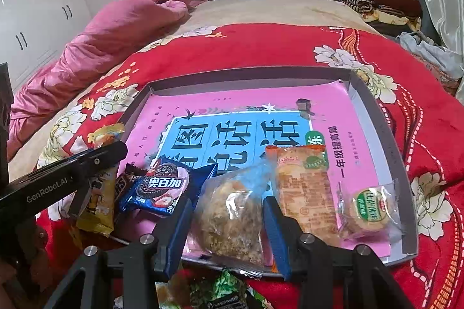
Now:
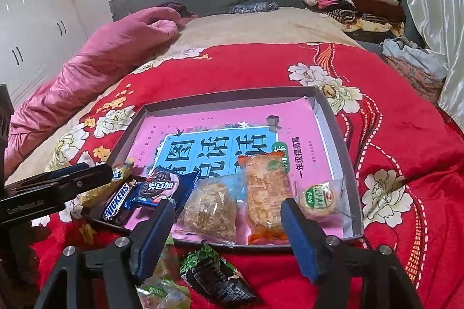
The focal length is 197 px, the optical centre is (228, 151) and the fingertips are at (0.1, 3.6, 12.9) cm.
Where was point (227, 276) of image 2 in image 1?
out of view
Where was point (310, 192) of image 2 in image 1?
[361, 199]
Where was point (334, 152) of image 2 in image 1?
[378, 147]
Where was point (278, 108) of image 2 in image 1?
[309, 90]
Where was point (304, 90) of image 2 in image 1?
[338, 73]
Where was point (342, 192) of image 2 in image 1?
[395, 200]
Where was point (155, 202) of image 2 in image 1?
[157, 205]
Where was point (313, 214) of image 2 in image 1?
[365, 229]
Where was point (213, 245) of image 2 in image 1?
[238, 273]
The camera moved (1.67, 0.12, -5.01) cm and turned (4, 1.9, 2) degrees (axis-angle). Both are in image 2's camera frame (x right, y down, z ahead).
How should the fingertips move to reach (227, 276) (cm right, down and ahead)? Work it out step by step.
Same point in image 1: out of view, so can't triangulate
Depth by eye ≈ 12.6 cm
Right of the camera ≈ -0.1 cm
Down from the camera ≈ 9.4 cm
From the fingertips = (right, down, depth) - fingertips = (-0.1, 9.4, 12.6) - (0.1, 3.6, 12.9) = (-0.2, 5.8, -0.3) cm
Between the fingers? no
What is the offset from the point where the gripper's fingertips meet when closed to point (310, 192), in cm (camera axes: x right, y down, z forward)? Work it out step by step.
Same point in image 1: (361, 199)
Lens distortion: too large to triangulate
Depth by eye ≈ 16.0 cm
Right of the camera ≈ 7.2 cm
Down from the camera ≈ 3.7 cm
From the fingertips = (right, down, depth) - fingertips = (7.2, 3.7, 16.0) - (0.1, 3.6, 12.9) = (7.1, 0.1, 3.1) cm
Between the fingers? no
